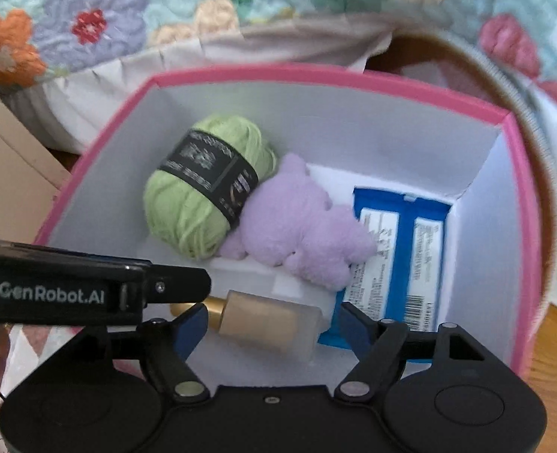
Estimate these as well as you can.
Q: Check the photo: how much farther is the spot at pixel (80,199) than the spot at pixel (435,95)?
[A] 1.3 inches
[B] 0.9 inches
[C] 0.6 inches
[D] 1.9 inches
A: A
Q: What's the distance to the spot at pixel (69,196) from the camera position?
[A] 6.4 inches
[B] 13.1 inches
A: A
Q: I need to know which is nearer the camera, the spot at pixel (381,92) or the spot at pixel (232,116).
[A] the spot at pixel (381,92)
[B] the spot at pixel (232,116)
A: A
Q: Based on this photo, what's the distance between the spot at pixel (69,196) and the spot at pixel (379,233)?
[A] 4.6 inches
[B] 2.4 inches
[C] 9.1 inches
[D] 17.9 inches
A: C
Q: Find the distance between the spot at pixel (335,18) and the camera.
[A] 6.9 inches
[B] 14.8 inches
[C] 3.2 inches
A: A
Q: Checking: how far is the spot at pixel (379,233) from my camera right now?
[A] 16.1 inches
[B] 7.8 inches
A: B
